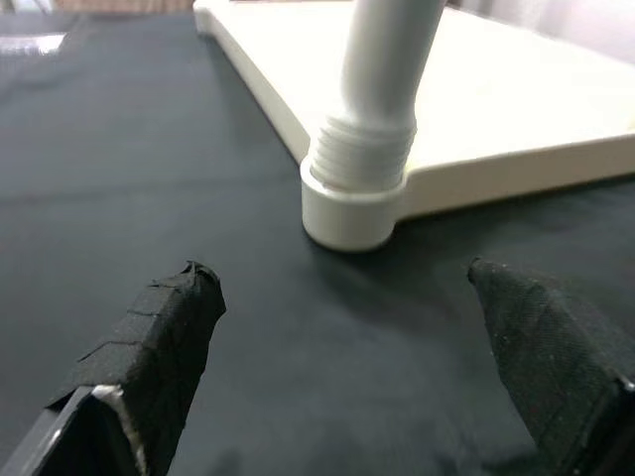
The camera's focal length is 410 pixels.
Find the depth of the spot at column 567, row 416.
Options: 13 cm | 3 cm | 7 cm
7 cm
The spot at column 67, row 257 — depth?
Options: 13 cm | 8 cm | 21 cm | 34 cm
21 cm
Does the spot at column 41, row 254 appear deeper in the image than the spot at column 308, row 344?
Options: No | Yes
Yes
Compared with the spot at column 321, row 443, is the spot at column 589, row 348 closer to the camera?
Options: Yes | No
Yes
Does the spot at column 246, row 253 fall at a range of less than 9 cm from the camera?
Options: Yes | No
No
